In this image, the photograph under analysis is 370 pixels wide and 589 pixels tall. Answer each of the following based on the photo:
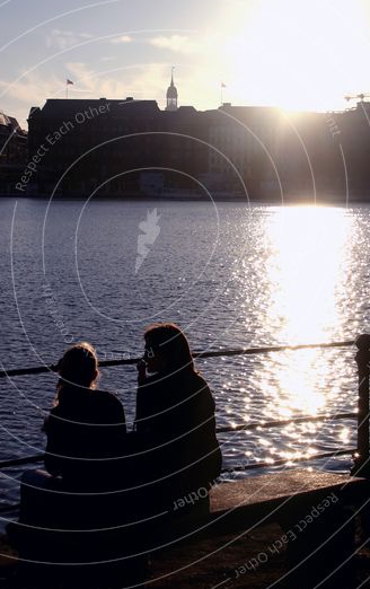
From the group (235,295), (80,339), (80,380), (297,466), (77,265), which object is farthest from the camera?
(77,265)

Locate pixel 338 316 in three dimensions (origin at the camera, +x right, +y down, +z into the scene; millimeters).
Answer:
(6339, 905, 42017)

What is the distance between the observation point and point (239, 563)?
283 inches

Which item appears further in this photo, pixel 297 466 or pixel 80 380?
pixel 297 466

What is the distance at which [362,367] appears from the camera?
8806 millimetres

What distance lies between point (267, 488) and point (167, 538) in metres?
1.26

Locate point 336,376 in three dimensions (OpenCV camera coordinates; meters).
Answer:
(4.07, 2.20, 27.45)

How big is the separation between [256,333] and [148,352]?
29.6 metres

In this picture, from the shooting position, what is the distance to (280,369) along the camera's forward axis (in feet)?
90.7

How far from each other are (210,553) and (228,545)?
8.7 inches

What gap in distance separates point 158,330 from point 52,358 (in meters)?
21.9

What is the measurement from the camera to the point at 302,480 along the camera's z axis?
25.1 feet

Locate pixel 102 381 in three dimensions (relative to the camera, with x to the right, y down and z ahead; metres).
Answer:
(-2.00, 2.11, 24.40)

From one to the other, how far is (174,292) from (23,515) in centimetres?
4175

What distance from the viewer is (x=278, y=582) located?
682 cm

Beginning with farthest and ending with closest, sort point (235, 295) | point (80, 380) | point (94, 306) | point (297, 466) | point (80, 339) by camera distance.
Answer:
point (235, 295) → point (94, 306) → point (80, 339) → point (297, 466) → point (80, 380)

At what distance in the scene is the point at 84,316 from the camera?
38.3 meters

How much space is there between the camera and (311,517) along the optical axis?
7221 mm

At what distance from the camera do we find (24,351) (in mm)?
29298

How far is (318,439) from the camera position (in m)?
20.0

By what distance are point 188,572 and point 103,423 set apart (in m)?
1.47

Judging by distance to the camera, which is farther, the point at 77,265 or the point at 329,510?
the point at 77,265

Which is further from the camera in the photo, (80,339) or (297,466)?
(80,339)
